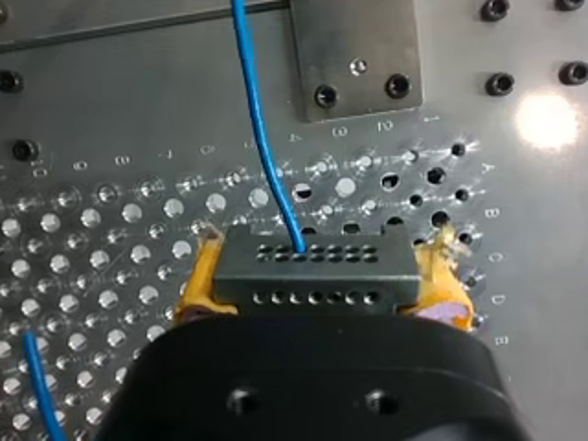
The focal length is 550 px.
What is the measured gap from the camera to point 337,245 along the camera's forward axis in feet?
0.409

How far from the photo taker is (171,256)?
0.863 feet

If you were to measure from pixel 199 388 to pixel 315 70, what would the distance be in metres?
0.184

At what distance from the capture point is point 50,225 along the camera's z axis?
26.6 centimetres

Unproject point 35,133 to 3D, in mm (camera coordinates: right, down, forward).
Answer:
(-118, -40, 259)

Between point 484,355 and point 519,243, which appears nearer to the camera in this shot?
point 484,355

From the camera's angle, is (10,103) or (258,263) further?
(10,103)

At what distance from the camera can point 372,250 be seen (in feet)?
0.405

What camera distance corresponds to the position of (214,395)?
74 mm

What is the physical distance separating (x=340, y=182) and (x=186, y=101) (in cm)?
7.8

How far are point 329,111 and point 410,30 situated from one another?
4.7 centimetres

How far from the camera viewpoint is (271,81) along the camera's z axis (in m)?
0.243

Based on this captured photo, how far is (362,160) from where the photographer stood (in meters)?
0.245

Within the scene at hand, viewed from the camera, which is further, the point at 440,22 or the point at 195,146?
the point at 195,146

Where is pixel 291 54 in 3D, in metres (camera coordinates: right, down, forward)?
(-0.001, -0.072, 0.240)

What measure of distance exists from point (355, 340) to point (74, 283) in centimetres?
22.1

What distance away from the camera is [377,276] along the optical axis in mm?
113

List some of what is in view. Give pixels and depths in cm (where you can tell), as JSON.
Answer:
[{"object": "blue cable", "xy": [263, 138]}, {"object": "worktop", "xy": [65, 239], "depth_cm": 26.7}, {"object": "dark connector", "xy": [311, 276], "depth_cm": 11.5}]
